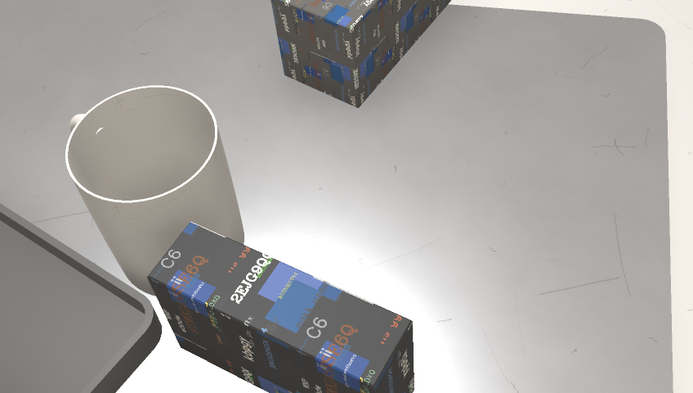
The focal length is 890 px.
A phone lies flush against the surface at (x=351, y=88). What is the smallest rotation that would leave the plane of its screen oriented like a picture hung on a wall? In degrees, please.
~0 degrees

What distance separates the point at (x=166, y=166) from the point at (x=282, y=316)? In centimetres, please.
~16.9cm

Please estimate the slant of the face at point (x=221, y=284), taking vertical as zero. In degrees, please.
~90 degrees

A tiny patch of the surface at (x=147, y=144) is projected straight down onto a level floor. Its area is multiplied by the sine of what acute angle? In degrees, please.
~1 degree

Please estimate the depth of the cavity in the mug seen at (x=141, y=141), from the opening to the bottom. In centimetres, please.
~9.4cm

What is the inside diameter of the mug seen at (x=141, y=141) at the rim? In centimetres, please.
~8.0cm

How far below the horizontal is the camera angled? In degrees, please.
~53 degrees

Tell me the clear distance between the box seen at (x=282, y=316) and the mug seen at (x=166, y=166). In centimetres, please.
~0.6cm

